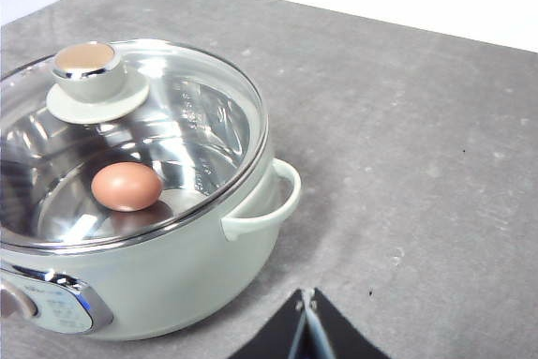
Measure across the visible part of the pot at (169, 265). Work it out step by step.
Real span ≈ 26.1 cm
Opposite edges: (150, 39), (150, 336)
Span in pixels = 336 - 39 = 297 px
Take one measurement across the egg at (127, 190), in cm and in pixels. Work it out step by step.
Real span ≈ 4.3 cm
Opposite edges: (127, 162), (127, 212)
Span in pixels = 212 - 162 = 50 px
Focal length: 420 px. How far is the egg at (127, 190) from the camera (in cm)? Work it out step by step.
Distance = focal length * real span / span in pixels = 420 * 4.3 / 50 = 36.1 cm
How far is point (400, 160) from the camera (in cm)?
50.3
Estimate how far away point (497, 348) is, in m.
0.351
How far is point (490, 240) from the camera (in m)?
0.424
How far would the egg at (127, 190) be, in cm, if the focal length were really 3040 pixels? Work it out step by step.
Distance = focal length * real span / span in pixels = 3040 * 4.3 / 50 = 261.4 cm
